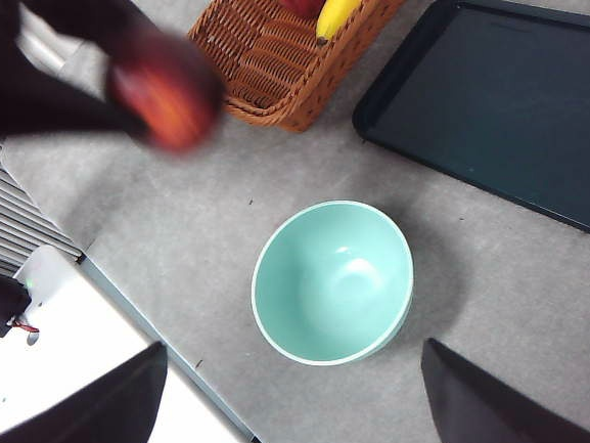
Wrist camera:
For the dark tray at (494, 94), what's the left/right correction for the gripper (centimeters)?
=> 16.0 cm right.
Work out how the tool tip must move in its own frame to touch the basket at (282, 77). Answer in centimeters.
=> 1.2 cm left, 6.0 cm up and 41.0 cm forward.
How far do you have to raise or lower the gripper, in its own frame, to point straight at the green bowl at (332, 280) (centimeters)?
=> 9.0 cm down.
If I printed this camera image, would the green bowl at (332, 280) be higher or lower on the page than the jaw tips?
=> Higher.
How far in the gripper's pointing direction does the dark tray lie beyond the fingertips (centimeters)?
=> 28.7 cm.
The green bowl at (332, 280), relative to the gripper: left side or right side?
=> Right.
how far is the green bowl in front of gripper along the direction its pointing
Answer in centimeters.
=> 23.2 cm.
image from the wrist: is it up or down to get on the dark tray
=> Up.
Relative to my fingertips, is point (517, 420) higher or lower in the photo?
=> Lower.
